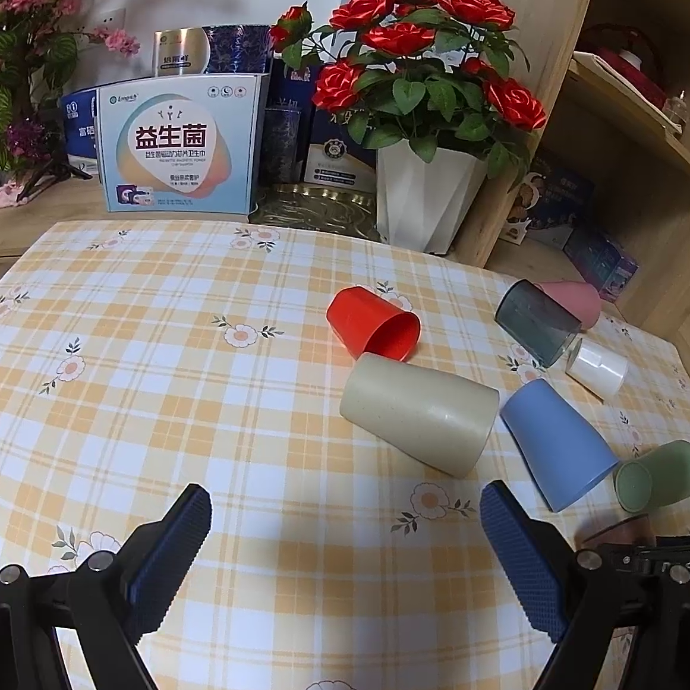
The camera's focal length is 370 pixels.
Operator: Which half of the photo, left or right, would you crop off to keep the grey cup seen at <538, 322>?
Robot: left
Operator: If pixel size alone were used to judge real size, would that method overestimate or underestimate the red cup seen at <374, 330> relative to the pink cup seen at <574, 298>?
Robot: overestimate
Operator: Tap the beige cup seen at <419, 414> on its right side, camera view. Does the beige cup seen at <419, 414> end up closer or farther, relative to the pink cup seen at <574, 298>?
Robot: farther
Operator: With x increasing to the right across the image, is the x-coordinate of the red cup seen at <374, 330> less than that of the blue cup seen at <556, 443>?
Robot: yes
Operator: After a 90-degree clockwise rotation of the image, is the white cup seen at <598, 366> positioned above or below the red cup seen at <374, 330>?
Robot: below
